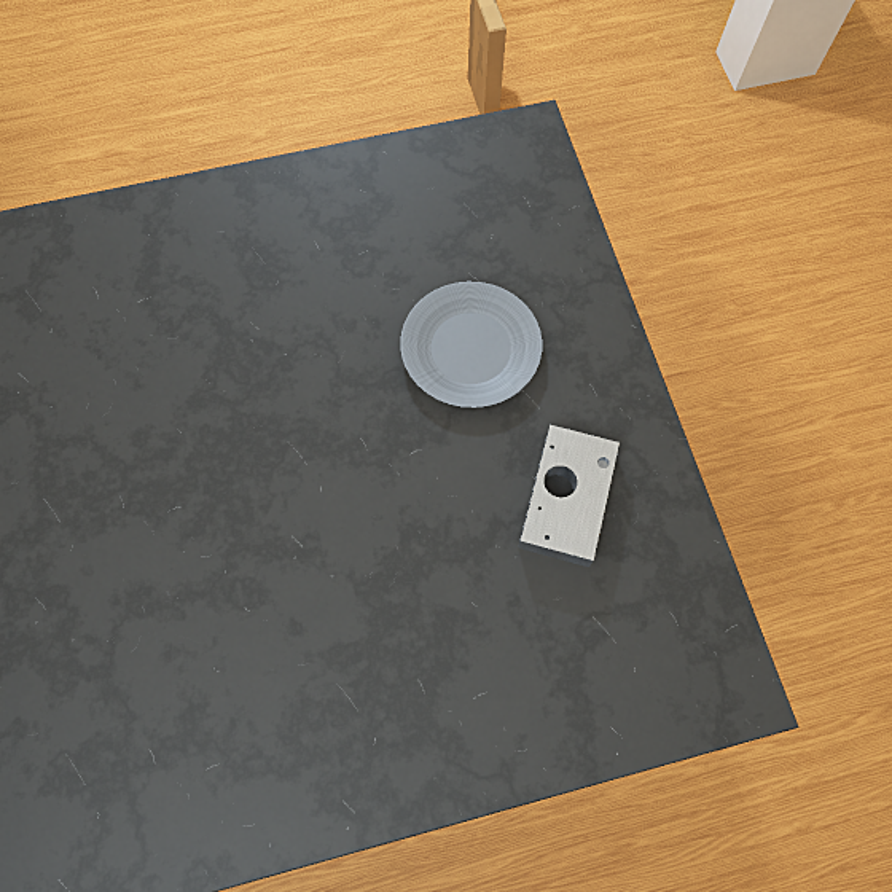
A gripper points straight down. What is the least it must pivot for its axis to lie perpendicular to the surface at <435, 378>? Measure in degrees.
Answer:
21 deg
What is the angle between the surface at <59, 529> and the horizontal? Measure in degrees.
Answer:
0 deg
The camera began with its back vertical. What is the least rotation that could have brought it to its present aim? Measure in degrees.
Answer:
69 deg
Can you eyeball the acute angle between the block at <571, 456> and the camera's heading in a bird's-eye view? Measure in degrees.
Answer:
15 deg
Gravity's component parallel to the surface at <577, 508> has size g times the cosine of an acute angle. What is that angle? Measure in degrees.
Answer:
90 deg
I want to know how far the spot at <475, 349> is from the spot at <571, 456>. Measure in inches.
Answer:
9 inches
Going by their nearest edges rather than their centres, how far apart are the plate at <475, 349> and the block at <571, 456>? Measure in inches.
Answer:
3 inches
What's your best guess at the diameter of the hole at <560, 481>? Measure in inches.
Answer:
2 inches
